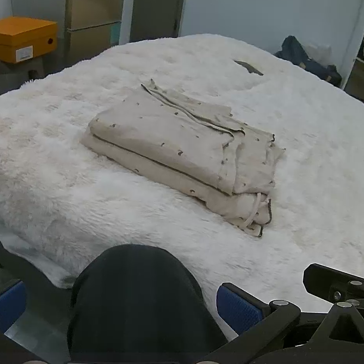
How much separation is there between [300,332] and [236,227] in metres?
0.30

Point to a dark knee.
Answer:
(135, 295)

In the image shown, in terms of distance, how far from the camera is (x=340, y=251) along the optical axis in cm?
39.8

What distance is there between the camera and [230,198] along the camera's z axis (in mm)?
410

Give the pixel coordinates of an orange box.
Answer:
(14, 37)

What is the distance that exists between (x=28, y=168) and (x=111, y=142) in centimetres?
14.1

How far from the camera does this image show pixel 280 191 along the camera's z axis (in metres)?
0.46

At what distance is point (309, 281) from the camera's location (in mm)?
159

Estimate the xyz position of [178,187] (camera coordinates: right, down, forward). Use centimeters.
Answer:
(-0.4, 0.8, 41.2)

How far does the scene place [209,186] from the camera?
42.1 centimetres

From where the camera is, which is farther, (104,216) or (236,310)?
(104,216)

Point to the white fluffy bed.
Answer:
[14, 156]

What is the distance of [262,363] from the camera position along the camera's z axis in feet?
0.19

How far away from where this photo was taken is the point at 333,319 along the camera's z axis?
76mm

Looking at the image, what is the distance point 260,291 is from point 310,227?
0.16 meters

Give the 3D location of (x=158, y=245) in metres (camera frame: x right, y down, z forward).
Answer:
(-0.027, 0.075, 0.336)

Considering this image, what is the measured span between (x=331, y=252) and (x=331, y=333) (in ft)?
1.23

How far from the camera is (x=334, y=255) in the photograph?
0.39 m

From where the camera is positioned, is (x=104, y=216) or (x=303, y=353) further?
(x=104, y=216)
